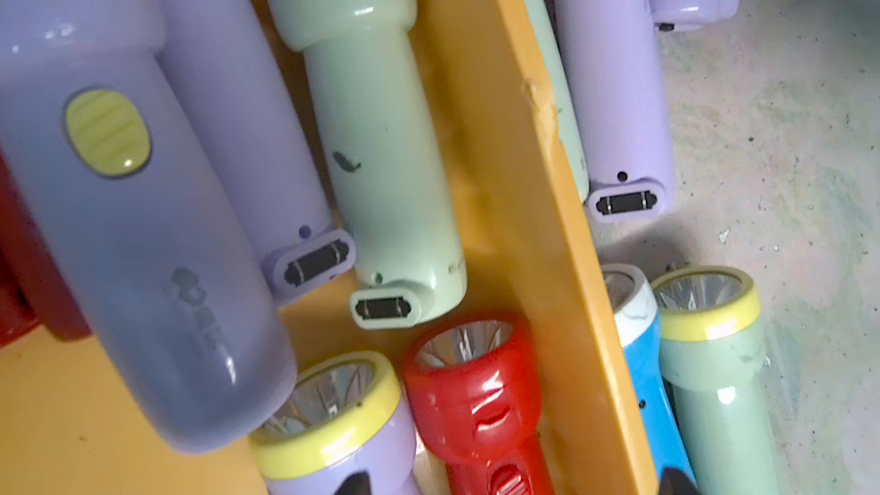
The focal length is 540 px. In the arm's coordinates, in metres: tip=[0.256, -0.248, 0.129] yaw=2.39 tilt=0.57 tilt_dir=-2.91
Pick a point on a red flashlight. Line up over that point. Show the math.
Red flashlight: pixel (470, 370)
Spot straight below the gripper: (415, 318)
Gap right in the image ≈ 0.011 m
Gap up in the image ≈ -0.007 m
Image right, in the arm's axes = (cos(yaw), sin(yaw)) = (cos(2.39), sin(2.39)) = (-0.731, 0.683)
Image up, in the arm's axes = (-sin(yaw), cos(yaw)) = (-0.683, -0.731)
Move = gap right × image right + gap up × image up = 0.011 × (-0.731, 0.683) + (-0.007) × (-0.683, -0.731) = (-0.003, 0.013) m
New position = tip + move = (0.256, -0.248) + (-0.003, 0.013) = (0.253, -0.235) m
Distance to move = √((-0.003)² + 0.013²) = 0.013 m
Lined up already (within 0.02 m)? 0.013 < 0.02, so yes
